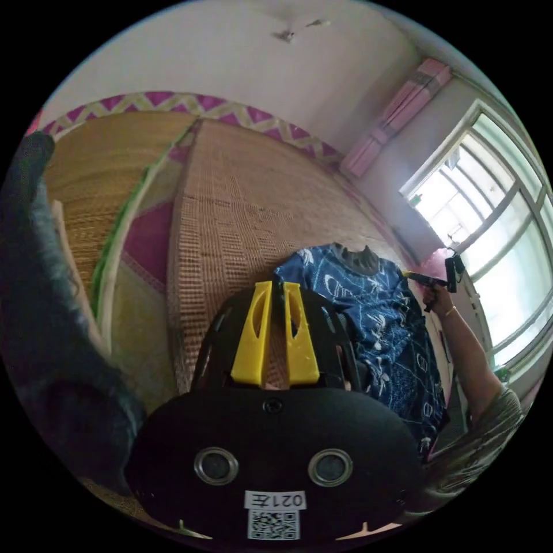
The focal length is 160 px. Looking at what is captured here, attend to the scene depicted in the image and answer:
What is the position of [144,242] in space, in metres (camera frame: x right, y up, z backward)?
(-0.172, 0.050, -0.163)

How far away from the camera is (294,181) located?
0.508m

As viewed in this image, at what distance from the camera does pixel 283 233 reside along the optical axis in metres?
0.301

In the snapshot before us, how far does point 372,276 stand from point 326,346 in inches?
14.32

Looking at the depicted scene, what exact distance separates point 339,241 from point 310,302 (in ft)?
1.180

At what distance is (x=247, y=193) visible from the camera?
32.2cm

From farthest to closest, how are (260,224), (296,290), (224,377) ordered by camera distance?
(260,224), (296,290), (224,377)

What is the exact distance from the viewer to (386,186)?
1.063 meters

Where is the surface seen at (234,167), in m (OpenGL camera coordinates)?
(-0.121, 0.313, -0.374)

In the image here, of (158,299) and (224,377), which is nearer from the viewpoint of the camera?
(224,377)

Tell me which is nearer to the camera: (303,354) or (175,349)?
(303,354)

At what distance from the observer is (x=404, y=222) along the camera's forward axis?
1.021 metres

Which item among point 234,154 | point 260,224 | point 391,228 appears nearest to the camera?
point 260,224

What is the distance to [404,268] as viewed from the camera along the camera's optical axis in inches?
25.32

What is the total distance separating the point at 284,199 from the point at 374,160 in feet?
4.547

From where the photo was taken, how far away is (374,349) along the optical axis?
227 millimetres

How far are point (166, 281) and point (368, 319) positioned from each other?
0.302 metres

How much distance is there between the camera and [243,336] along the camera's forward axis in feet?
0.256

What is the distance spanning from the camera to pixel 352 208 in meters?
0.700

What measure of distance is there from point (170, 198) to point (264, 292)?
25.2 cm

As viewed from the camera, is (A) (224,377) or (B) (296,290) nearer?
(A) (224,377)

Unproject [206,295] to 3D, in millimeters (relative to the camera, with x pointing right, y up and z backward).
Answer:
(-79, -15, -167)

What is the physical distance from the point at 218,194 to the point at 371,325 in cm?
36.9
